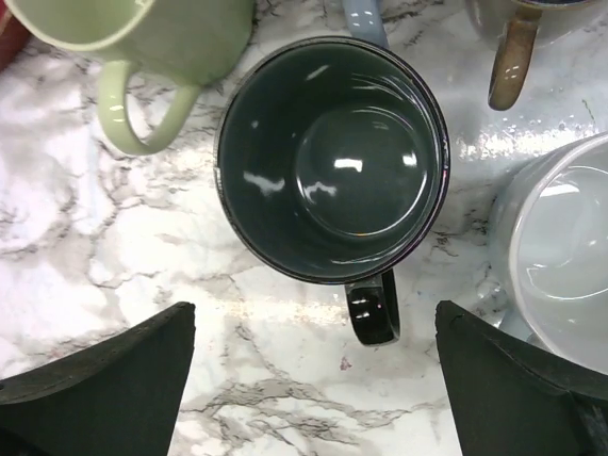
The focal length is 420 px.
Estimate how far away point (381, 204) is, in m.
0.233
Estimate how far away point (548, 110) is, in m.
0.212
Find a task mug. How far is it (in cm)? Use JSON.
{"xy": [333, 159], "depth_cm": 23.5}
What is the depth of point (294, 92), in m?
0.180
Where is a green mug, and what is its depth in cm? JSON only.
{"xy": [192, 42], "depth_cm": 19.5}
